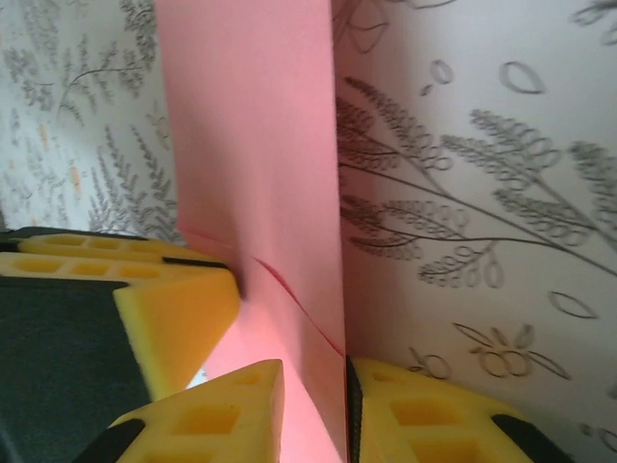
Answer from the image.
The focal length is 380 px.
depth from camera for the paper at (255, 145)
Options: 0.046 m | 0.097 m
0.097 m
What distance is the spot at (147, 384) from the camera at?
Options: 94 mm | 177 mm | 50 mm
94 mm
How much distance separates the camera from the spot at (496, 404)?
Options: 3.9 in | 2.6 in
2.6 in
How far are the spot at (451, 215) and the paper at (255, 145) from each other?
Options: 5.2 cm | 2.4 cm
5.2 cm
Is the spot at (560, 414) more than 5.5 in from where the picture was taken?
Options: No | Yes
No
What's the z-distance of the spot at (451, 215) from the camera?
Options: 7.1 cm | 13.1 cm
7.1 cm
